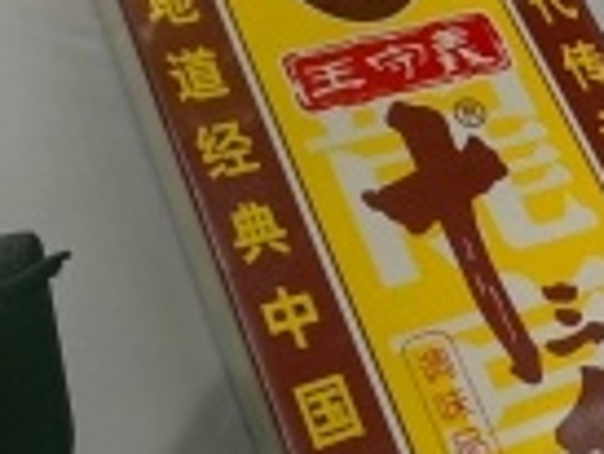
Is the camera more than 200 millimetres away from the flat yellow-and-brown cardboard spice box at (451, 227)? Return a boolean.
False
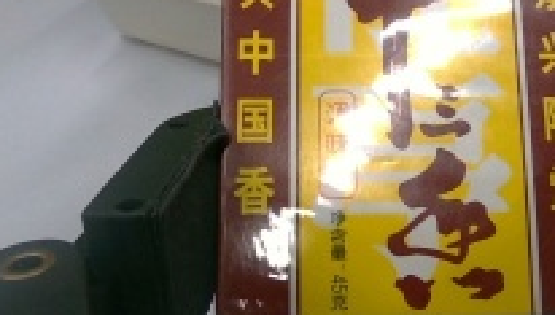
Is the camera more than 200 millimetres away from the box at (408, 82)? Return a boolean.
False
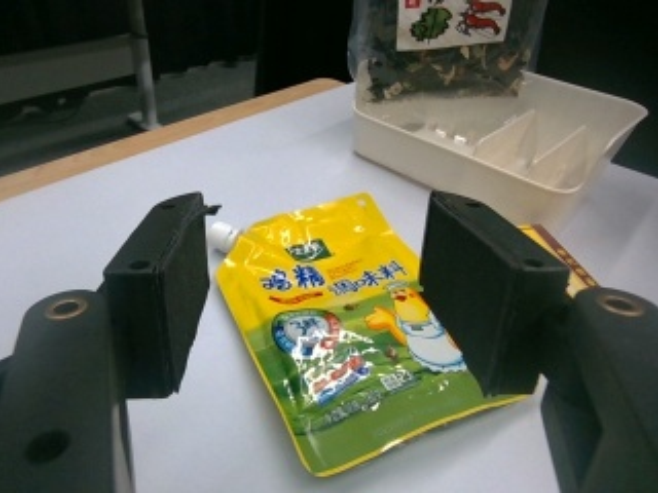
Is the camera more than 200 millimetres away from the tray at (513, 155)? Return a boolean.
True
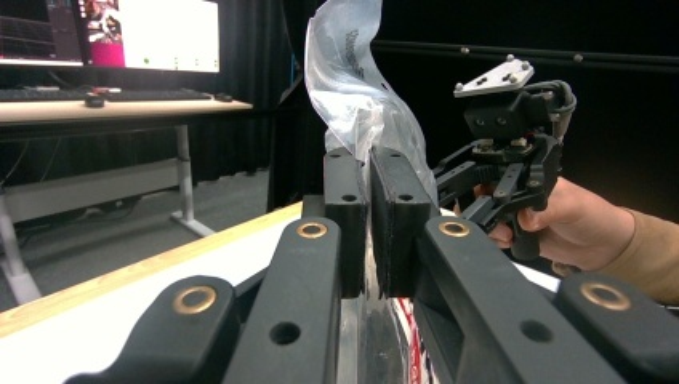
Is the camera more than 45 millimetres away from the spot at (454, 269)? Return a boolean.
True
